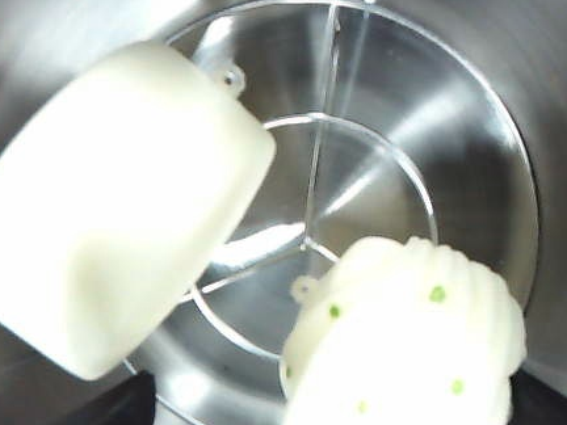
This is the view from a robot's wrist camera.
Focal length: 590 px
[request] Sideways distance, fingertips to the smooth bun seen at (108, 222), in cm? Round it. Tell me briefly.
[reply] It's 4 centimetres to the left.
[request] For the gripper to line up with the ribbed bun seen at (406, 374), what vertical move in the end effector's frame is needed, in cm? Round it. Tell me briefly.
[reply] A correction of 1 centimetre up.
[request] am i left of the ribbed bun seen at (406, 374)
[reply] Yep.
